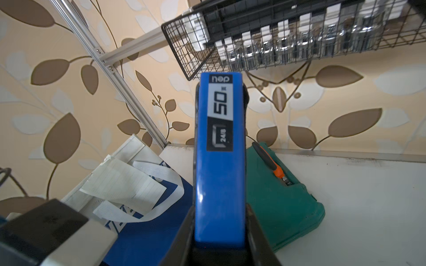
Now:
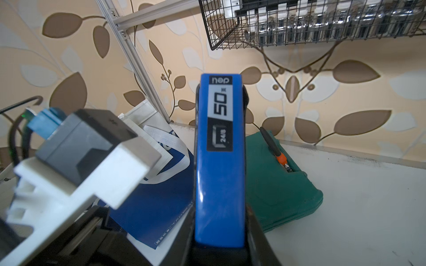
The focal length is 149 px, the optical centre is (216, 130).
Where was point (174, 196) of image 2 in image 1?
[173, 228]
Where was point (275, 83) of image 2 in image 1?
[261, 96]
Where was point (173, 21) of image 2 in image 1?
[155, 51]
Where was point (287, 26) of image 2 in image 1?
[256, 52]
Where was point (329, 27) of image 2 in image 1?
[295, 49]
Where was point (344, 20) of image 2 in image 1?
[308, 41]
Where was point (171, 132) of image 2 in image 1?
[161, 163]
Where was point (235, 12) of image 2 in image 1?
[204, 44]
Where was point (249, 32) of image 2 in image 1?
[221, 60]
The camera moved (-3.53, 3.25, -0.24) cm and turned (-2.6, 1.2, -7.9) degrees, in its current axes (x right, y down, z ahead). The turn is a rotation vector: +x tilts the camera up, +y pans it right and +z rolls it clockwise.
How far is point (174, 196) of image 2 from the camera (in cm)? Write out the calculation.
Match in image 1: (173, 228)
Lens distortion: small, but non-square pixels can throw off triangulation
Depth ≈ 36.5 cm
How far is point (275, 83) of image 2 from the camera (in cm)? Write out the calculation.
Match in image 1: (261, 96)
Lens distortion: small
Corrected for the turn = (261, 96) rotated by (2.6, -1.2, 7.9) degrees = (263, 95)
Shift in x = 263 - 275 = -12 px
Pixels from centre = 263 - 216 = 47 px
Depth = (focal length · move right - pixels from centre · move ahead) / shift = (149 · (-3.53) - 47 · (-0.24)) / (-12) = (-525.97 - (-11.28)) / (-12) = -514.69 / (-12) = 42.9 cm
